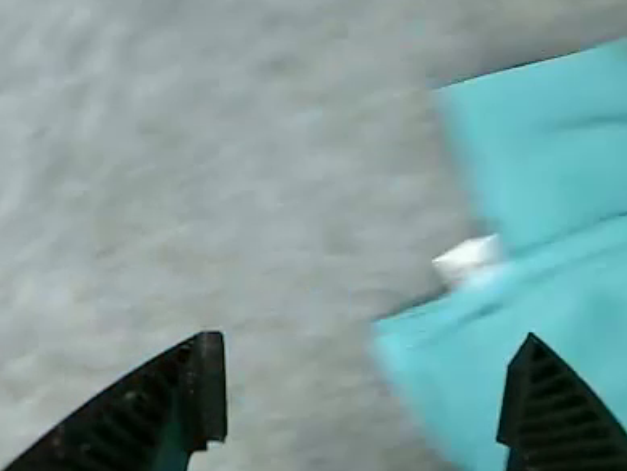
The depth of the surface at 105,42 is 20.7 cm.
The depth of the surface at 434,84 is 22.0 cm.
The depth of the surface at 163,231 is 22.7 cm.
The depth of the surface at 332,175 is 22.7 cm.
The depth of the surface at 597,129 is 22.8 cm.
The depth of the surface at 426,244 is 23.7 cm.
